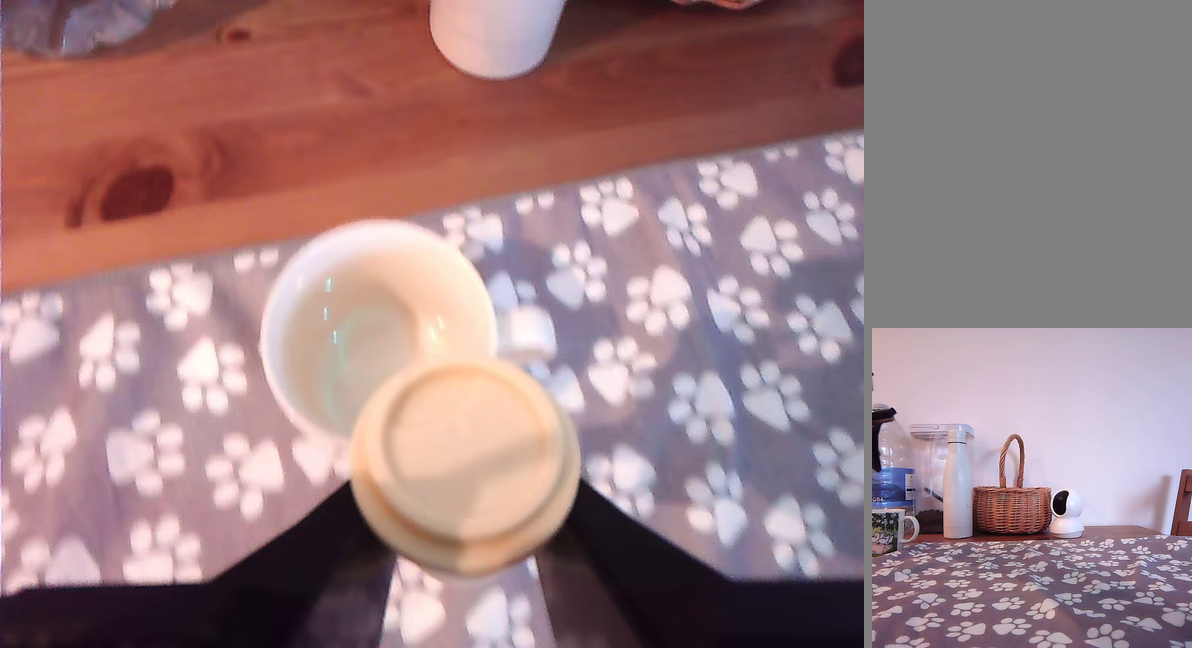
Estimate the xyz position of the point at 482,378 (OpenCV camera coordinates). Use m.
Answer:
(0.008, 0.008, 0.091)

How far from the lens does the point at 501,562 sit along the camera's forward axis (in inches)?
3.12

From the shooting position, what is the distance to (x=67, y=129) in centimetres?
31.0

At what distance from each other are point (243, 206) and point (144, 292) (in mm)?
62

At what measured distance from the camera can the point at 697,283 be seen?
1.001 feet

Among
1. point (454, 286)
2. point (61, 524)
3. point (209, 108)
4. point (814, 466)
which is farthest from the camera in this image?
point (209, 108)

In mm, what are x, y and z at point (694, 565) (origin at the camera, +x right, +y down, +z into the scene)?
(35, 32, 82)

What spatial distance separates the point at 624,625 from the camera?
0.075 meters

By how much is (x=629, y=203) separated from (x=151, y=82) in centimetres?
25.6

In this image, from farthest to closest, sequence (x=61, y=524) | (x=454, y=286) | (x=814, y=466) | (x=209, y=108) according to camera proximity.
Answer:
(x=209, y=108)
(x=814, y=466)
(x=61, y=524)
(x=454, y=286)

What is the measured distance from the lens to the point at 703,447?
28.2 centimetres

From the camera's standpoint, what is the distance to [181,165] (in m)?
0.309

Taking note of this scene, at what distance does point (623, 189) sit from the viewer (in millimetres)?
318

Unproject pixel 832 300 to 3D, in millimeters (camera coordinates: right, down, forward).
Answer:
(201, -12, 308)

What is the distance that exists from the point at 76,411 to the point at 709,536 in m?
0.282

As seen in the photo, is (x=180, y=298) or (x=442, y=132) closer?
(x=180, y=298)

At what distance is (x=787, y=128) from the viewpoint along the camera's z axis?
33.7cm

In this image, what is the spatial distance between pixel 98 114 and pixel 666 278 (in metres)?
0.297

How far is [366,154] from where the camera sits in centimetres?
31.7

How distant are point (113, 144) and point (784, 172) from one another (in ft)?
1.138

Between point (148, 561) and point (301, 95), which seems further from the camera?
point (301, 95)

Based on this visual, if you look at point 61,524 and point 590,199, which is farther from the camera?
point 590,199

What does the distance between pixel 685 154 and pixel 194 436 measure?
28.2 centimetres
